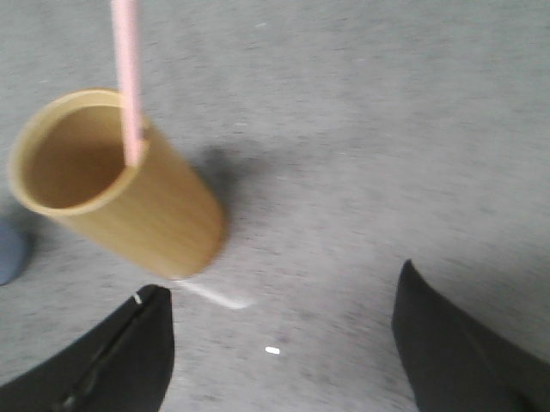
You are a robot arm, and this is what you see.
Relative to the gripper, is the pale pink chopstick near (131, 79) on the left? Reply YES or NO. YES
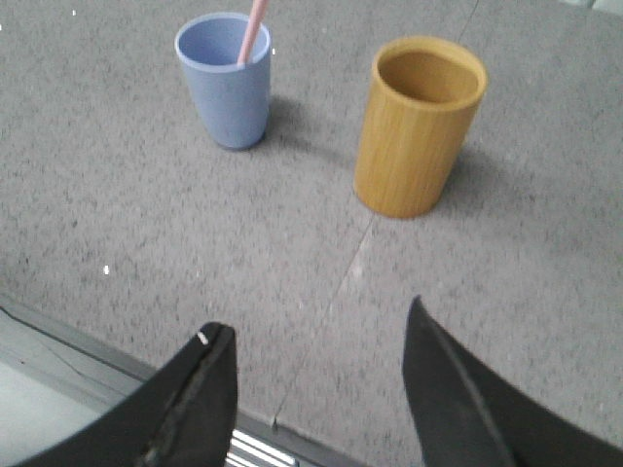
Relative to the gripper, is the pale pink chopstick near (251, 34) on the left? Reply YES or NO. YES
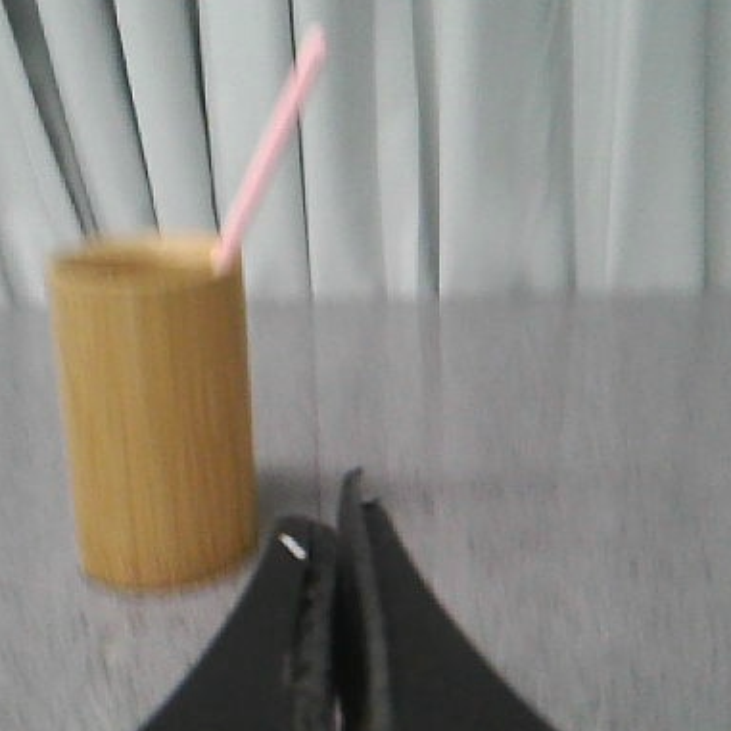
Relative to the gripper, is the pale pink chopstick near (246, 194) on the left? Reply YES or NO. YES
